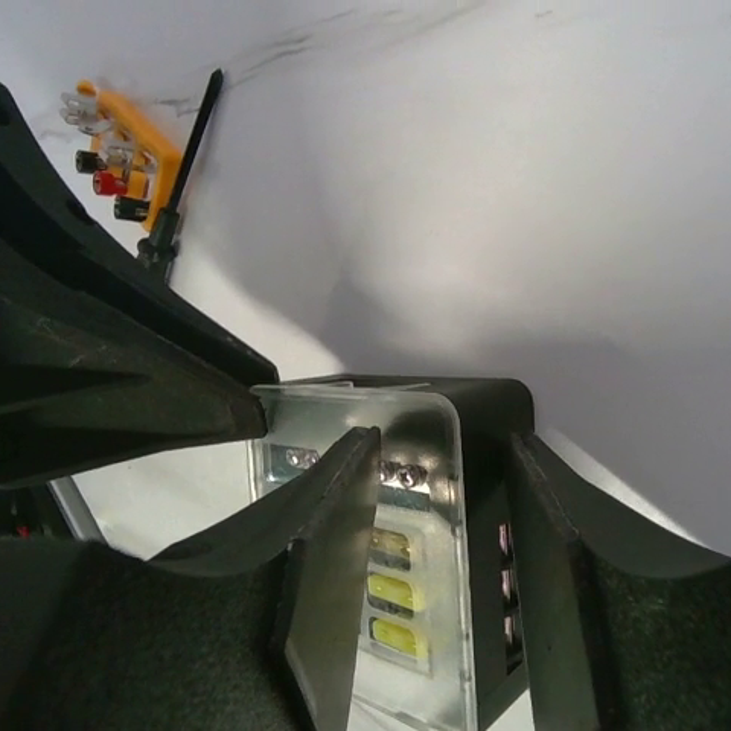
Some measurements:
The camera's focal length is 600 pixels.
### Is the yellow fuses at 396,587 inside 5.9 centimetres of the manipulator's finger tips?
yes

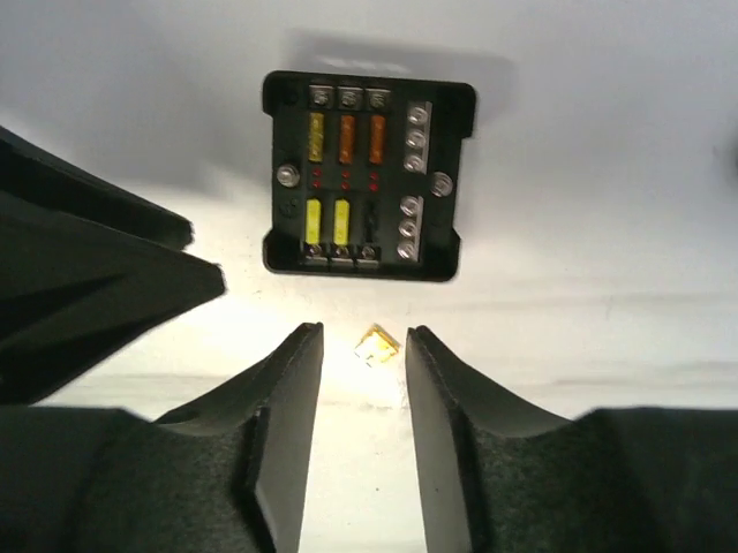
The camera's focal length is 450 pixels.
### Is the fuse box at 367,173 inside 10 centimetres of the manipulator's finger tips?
yes

